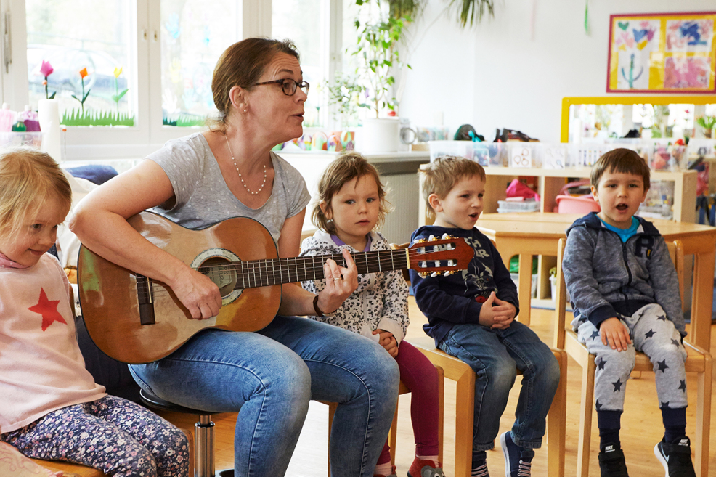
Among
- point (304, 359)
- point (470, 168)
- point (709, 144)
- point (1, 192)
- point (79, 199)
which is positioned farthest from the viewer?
point (709, 144)

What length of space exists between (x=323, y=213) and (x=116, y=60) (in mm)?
2321

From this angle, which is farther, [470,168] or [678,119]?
[678,119]

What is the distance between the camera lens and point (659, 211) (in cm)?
437

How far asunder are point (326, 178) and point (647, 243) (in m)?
1.01

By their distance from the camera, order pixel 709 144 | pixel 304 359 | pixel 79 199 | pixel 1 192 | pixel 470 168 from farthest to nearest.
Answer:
pixel 709 144
pixel 79 199
pixel 470 168
pixel 304 359
pixel 1 192

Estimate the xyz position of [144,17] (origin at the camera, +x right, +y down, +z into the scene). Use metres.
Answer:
(-1.06, -1.11, 4.21)

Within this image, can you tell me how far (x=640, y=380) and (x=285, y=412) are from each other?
2278mm

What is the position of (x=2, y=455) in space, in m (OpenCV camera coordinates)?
(-0.54, 0.33, 1.25)

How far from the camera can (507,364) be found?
2.23m

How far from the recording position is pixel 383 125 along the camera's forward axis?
18.1 ft

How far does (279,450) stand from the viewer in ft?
5.24

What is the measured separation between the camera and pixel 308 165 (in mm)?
4864

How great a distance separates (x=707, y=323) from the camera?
337 centimetres

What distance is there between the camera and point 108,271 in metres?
1.69

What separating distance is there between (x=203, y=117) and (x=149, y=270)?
10.4ft

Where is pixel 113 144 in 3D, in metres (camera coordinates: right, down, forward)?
(-1.19, -0.46, 4.10)

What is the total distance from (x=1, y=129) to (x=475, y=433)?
202 cm

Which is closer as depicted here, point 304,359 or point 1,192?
point 1,192

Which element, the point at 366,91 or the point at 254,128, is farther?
the point at 366,91

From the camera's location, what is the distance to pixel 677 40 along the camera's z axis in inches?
239

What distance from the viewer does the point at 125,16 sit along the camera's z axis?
416cm

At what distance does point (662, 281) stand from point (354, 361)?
117 cm
